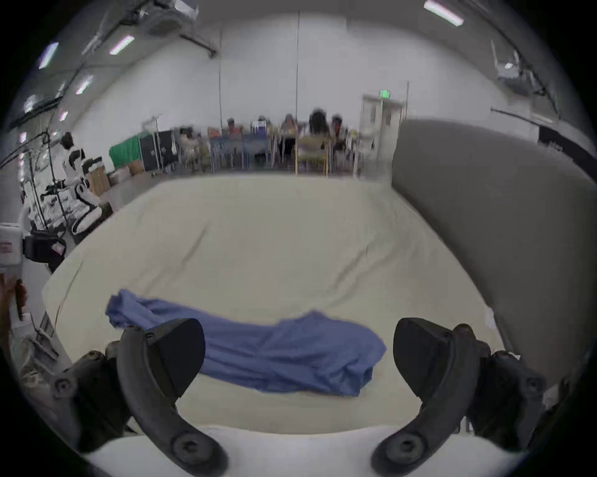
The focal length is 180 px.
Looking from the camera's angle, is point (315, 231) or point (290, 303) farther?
point (315, 231)

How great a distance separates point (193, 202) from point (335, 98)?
19.192 ft

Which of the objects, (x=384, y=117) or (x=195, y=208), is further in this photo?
(x=384, y=117)

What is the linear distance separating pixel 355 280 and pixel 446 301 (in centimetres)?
31.1

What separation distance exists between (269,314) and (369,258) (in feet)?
1.225

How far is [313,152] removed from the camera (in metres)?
2.846

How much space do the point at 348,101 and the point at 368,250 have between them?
610.6cm

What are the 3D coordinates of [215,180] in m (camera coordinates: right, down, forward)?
(-0.683, -0.483, 1.315)

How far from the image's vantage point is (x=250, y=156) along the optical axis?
2.995 metres

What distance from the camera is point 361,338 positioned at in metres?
0.322

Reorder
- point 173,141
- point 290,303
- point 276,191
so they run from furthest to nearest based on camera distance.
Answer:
point 173,141 > point 276,191 > point 290,303

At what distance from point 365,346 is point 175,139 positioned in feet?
14.986

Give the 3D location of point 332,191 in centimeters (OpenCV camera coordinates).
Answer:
(21.8, -31.1, 111.2)

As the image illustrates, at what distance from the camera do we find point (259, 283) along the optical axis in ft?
1.511

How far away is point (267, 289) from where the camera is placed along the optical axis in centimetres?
44.8

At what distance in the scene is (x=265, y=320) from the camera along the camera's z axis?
371 mm

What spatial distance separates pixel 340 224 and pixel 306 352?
1.801 ft

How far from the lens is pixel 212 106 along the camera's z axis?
4.586 metres

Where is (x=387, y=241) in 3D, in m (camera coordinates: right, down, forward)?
(0.354, 0.011, 0.648)

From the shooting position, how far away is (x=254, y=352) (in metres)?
0.301

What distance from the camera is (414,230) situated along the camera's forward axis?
73.7cm

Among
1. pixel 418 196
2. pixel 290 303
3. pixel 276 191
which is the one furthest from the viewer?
pixel 276 191

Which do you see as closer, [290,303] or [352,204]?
[290,303]
